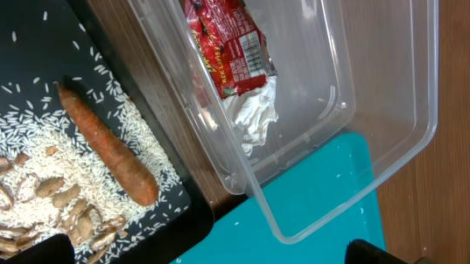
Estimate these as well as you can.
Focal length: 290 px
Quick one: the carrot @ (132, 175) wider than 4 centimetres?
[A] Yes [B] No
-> B
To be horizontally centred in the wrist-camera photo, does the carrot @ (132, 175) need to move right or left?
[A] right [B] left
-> A
